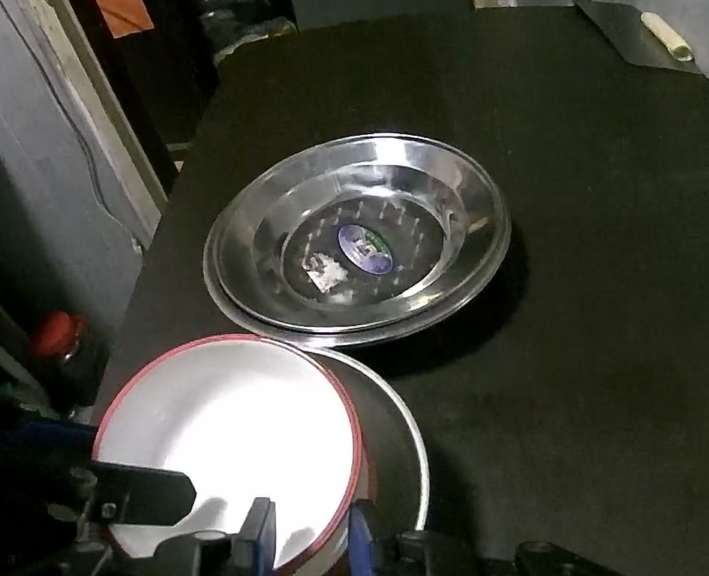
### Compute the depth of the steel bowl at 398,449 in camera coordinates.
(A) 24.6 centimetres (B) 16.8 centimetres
(B)

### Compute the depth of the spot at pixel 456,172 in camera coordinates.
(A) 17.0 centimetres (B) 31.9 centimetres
(B)

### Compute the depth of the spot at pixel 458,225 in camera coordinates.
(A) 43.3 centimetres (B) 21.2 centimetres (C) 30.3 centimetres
(C)

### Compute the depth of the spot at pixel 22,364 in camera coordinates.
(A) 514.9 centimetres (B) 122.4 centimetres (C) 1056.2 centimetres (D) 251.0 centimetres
(B)

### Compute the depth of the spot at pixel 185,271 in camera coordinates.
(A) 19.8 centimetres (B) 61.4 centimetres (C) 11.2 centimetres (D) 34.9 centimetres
(D)

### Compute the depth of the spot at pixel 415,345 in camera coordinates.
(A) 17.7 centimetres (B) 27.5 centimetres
(B)

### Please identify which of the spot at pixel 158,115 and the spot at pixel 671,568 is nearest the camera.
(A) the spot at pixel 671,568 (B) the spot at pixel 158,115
(A)

